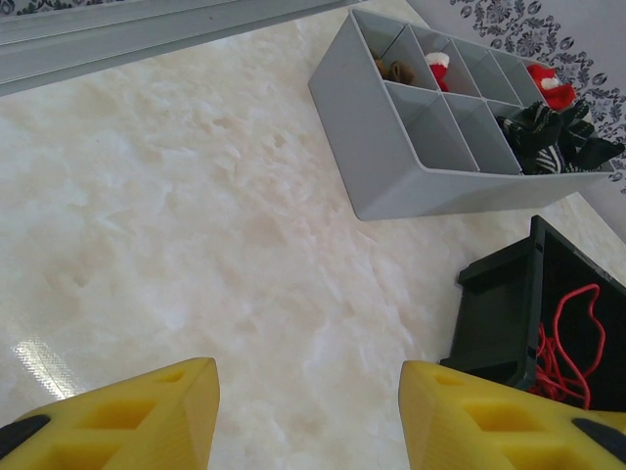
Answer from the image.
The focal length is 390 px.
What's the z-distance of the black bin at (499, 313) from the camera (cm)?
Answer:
About 27.7 cm.
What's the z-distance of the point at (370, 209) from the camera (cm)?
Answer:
About 30.7 cm.
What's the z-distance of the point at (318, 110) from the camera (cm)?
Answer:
About 35.3 cm.
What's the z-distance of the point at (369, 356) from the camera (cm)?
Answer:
About 27.0 cm.
